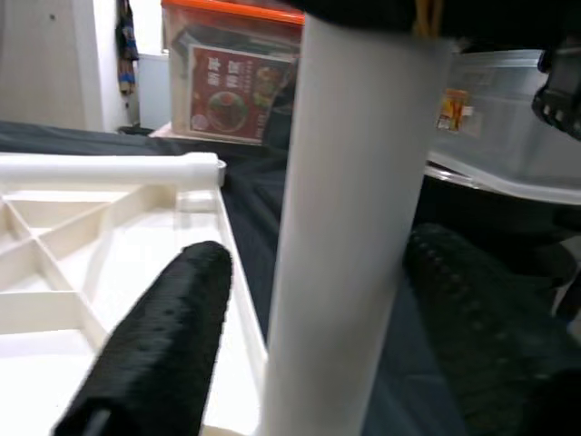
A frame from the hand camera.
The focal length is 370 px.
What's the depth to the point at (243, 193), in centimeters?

49.6

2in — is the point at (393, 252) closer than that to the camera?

Nope.

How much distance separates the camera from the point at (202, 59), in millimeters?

755

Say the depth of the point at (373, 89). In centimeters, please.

7.5

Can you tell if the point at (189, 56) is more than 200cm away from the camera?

Nope.

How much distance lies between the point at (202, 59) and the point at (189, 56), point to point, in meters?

0.029

